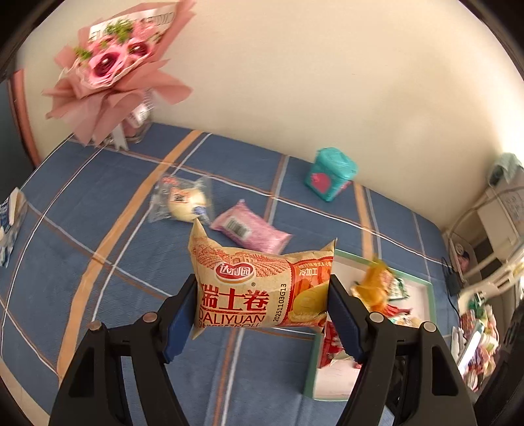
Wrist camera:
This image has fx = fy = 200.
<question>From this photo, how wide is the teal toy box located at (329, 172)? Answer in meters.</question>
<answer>0.08 meters</answer>
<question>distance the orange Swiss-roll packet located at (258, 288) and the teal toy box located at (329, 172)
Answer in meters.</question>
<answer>0.33 meters</answer>
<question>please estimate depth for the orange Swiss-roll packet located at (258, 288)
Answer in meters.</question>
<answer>0.09 meters</answer>
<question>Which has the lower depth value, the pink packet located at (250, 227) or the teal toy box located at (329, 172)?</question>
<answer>the pink packet</answer>
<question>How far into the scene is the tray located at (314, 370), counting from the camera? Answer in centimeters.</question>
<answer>20 centimeters</answer>
